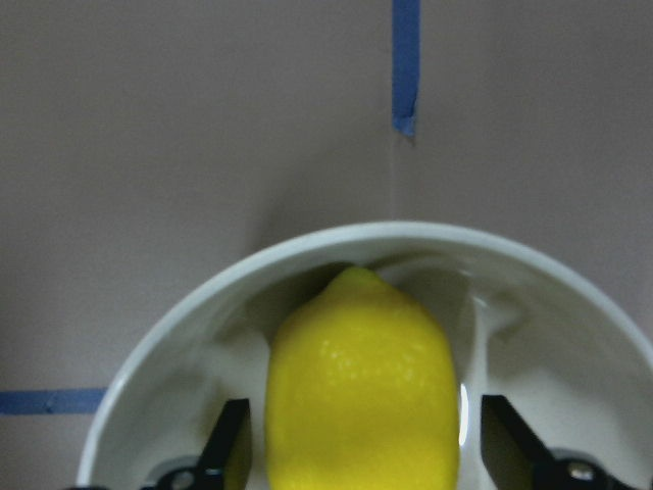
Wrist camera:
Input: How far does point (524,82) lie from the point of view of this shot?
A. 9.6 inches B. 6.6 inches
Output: B
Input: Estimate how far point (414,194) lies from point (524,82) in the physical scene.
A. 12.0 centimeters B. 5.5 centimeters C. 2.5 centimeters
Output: B
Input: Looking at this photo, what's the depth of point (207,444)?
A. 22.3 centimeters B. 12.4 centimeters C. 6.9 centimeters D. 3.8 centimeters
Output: B
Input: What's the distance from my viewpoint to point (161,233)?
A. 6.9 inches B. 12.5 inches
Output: A
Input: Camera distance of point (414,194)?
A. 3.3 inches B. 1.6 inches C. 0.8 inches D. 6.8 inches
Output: D
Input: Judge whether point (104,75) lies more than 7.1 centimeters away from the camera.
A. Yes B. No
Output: A
